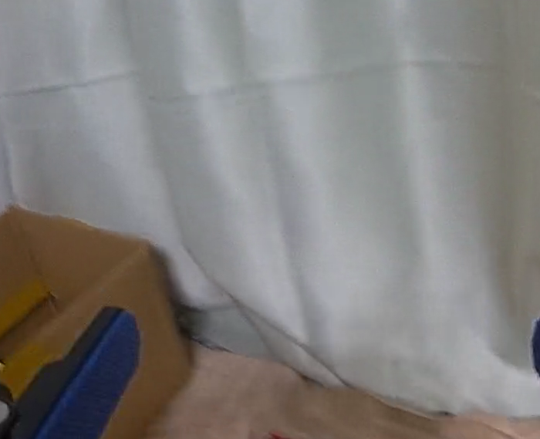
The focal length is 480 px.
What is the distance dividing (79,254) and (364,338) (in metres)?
0.285

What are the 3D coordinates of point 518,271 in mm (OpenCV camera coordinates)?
(176, 41, 304)

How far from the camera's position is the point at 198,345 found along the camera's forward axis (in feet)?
1.643

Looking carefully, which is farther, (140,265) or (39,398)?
(140,265)

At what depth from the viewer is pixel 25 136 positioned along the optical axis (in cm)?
38.1

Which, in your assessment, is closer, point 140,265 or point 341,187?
point 341,187

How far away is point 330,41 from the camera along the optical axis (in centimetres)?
28.1

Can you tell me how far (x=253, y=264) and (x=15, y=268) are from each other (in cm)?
32.2

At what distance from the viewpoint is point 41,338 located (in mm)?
294

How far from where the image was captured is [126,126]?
14.04 inches

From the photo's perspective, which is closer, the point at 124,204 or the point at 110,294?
the point at 110,294

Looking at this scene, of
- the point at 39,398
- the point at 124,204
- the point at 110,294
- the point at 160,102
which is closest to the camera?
the point at 39,398

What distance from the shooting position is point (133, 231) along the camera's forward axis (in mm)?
421

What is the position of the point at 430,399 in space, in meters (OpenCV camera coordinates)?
(0.135, 0.161, 0.379)

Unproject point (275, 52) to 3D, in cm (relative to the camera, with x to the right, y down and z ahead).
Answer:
(0.2, -10.4, 28.5)

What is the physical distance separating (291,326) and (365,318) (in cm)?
6.3

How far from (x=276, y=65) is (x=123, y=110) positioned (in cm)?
13.3

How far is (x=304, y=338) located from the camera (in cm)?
40.4

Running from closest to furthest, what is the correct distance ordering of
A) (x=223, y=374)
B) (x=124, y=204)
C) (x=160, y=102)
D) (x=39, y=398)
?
(x=39, y=398) < (x=160, y=102) < (x=124, y=204) < (x=223, y=374)

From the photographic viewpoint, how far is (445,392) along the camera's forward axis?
385 millimetres

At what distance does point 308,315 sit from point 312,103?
178mm

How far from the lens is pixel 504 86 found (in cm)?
25.3

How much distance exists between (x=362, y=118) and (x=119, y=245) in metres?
0.237
